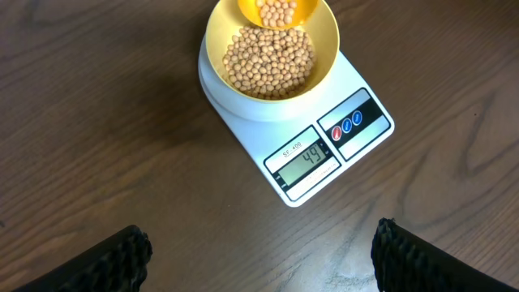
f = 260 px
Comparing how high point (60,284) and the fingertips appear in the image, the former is lower.
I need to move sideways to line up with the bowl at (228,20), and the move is 31 mm to the left.
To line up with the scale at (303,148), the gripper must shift right.
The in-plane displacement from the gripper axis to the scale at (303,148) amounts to 45 mm to the right and 54 mm down.
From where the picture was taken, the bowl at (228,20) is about 246 mm away.
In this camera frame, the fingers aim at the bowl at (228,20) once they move up.
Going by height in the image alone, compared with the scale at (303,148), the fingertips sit lower.
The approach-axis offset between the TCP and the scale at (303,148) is 182 mm.
